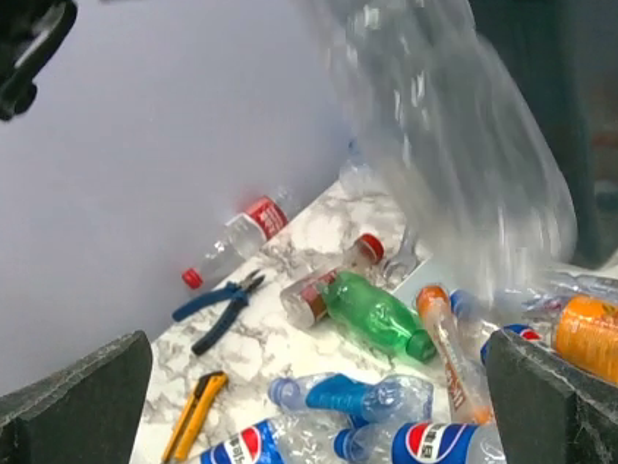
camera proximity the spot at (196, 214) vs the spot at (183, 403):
spot at (183, 403)
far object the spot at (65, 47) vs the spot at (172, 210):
spot at (172, 210)
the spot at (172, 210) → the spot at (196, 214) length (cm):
4
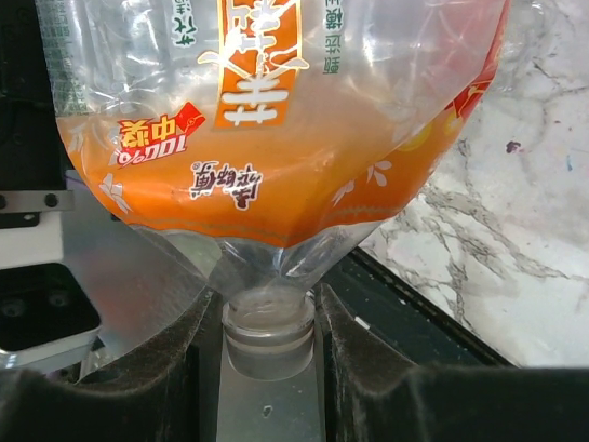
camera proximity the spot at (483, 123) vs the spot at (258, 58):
spot at (258, 58)
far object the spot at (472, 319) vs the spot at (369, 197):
spot at (472, 319)
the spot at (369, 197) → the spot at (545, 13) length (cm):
25
